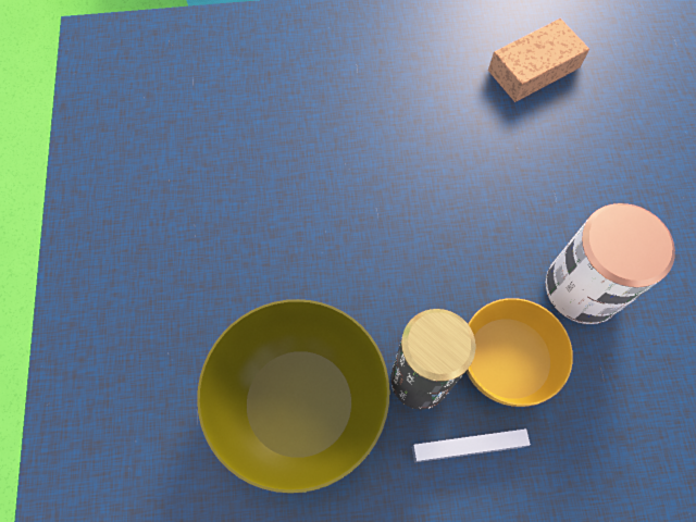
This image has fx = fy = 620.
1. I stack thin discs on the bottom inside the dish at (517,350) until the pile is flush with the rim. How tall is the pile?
1.1 inches.
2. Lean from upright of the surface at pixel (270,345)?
45°.
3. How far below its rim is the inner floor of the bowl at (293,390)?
2.3 inches.
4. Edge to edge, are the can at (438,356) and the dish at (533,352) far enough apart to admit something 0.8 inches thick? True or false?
False.
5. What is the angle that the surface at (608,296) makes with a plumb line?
0°.
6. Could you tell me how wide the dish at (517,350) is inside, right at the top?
3.6 inches.
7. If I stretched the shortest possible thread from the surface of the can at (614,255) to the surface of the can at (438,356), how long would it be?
4.8 inches.
